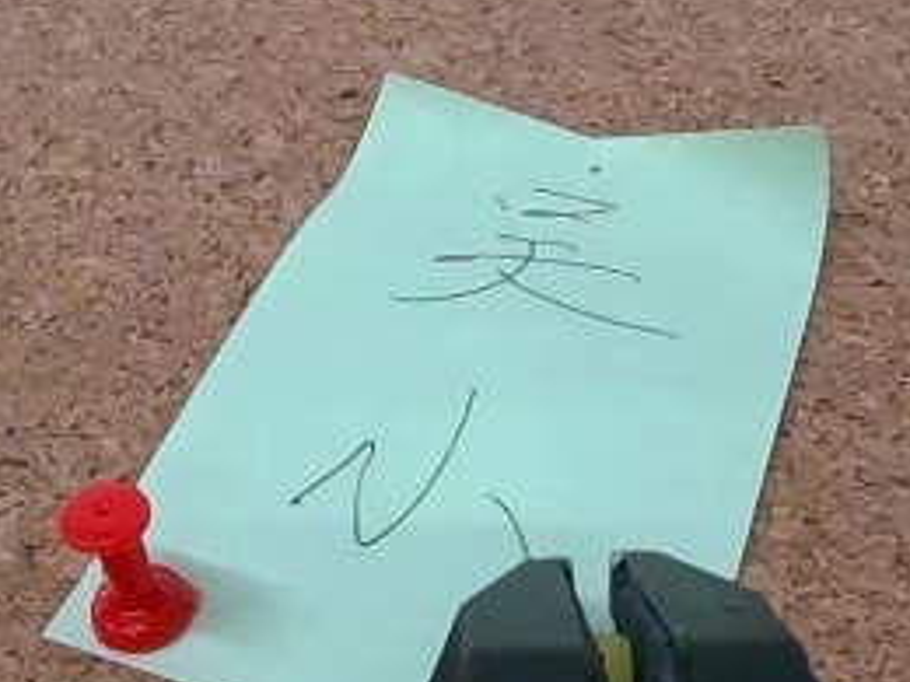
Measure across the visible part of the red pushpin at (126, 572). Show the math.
Physical size ≈ 1.4 cm
Opposite edges: (84, 488), (162, 645)
Size in pixels = √((162 − 84)² + (645 − 488)²) = 175 px
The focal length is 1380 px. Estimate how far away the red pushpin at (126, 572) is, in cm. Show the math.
Depth = focal length × physical size / size in pixels = 1380 × 1.4 / 175 = 11.0 cm
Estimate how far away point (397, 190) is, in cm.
14.6
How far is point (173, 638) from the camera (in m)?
0.110
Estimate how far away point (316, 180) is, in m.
0.148
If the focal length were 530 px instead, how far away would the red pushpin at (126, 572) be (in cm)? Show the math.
Depth = focal length × physical size / size in pixels = 530 × 1.4 / 175 = 4.2 cm
